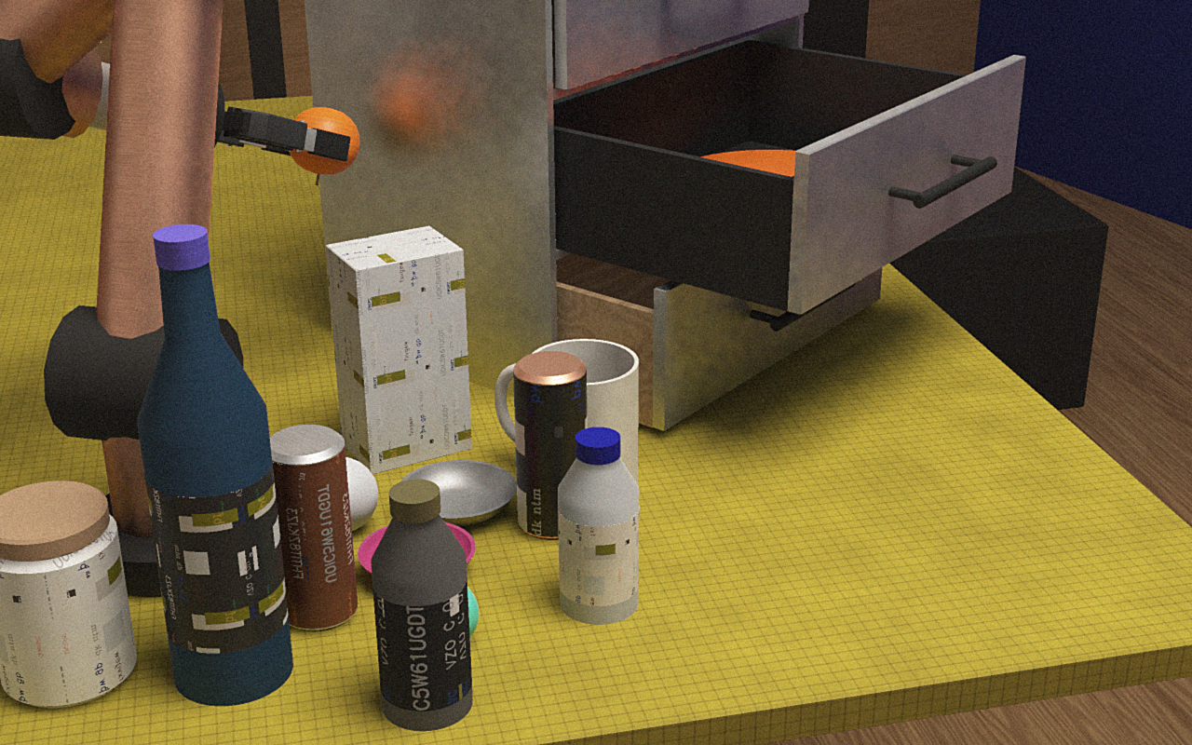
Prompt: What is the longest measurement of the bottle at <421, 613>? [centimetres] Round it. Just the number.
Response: 16

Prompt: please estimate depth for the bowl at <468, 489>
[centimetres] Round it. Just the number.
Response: 123

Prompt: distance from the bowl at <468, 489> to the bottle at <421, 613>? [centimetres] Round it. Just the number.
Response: 31

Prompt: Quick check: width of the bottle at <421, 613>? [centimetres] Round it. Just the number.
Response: 6

